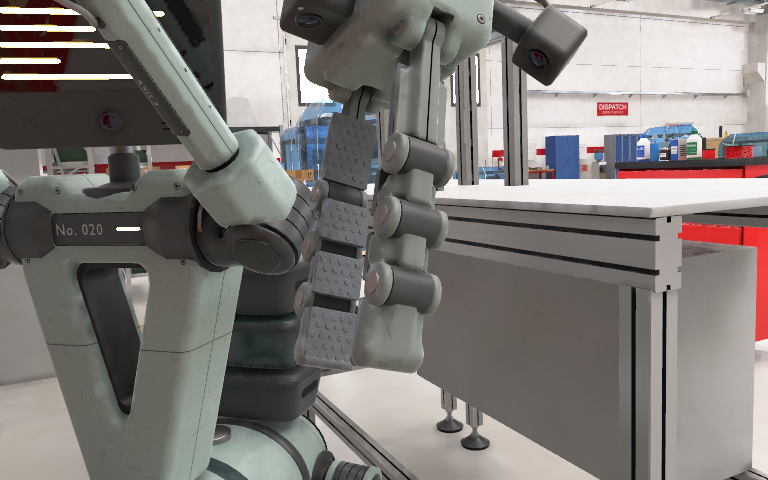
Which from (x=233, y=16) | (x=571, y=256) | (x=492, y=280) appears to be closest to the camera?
(x=571, y=256)

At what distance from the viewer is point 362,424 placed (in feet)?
8.978

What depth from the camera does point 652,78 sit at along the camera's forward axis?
20.219 metres

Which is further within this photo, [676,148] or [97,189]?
[676,148]

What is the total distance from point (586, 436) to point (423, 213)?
1.391m

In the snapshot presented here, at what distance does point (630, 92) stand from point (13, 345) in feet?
64.058

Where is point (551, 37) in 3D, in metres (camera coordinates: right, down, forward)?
(0.077, -0.093, 0.288)

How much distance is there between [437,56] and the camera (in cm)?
24.1

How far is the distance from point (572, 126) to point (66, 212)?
19.459 m

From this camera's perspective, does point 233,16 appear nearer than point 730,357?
No

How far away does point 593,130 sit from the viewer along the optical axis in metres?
19.318

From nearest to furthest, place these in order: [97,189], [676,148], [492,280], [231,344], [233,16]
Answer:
1. [97,189]
2. [231,344]
3. [492,280]
4. [676,148]
5. [233,16]

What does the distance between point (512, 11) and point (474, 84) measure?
1.506 meters

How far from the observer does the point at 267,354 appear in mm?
1008

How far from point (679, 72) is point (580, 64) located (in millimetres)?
4279

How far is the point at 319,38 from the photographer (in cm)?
26.9

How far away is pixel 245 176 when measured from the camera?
0.642 metres

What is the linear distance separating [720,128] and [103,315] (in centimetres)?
2382.1

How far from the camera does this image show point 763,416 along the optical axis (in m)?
2.633

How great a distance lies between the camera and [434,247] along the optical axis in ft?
0.740

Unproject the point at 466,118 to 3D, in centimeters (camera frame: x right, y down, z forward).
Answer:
(23.0, -33.9, 174.7)

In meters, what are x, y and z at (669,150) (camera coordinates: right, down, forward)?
(1.624, -0.509, 3.562)

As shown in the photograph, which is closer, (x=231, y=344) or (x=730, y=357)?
(x=231, y=344)
